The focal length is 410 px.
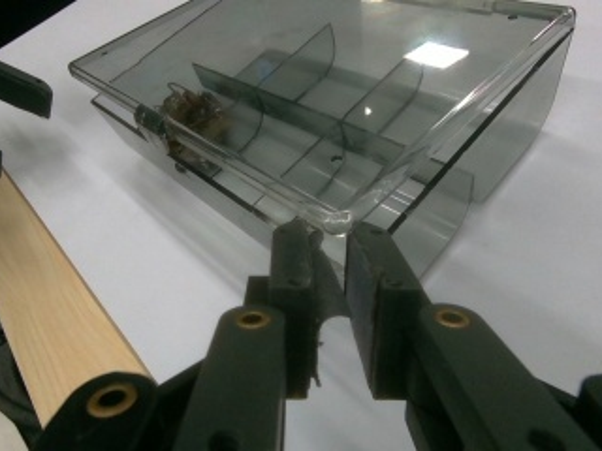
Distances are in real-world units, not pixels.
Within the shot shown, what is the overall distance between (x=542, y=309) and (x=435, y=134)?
6.9 cm

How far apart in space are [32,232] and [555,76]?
0.299 m

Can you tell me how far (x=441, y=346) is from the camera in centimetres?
6.1

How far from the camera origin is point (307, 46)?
228mm

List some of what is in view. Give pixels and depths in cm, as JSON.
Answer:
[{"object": "hinged lid", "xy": [343, 85], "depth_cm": 23.3}]

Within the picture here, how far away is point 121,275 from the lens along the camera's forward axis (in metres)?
0.197

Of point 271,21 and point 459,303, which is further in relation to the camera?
point 271,21

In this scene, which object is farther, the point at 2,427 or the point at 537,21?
the point at 2,427

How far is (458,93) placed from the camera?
0.660 feet

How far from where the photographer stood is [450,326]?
0.217 ft

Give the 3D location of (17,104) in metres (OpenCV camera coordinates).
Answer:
(-0.187, -0.080, 0.263)

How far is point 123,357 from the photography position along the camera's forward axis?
0.186 m

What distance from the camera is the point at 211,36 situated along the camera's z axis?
0.242 meters

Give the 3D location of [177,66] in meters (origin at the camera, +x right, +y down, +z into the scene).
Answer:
(-0.072, -0.092, 0.234)

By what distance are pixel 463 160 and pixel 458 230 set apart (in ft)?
0.133

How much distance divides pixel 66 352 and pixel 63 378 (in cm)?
1.3

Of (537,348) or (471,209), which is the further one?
(471,209)

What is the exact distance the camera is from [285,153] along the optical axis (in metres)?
0.212
